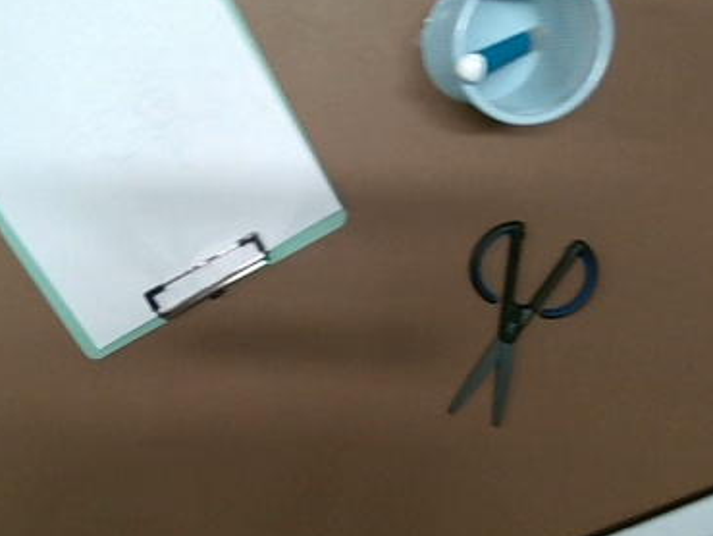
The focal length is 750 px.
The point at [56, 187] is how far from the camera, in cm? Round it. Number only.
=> 51
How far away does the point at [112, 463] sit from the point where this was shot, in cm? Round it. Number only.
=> 57
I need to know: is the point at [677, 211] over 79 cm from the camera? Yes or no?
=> No
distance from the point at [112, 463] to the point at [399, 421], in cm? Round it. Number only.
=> 23
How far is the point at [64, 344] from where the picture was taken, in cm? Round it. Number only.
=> 54
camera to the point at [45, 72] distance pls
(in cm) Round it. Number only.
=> 50
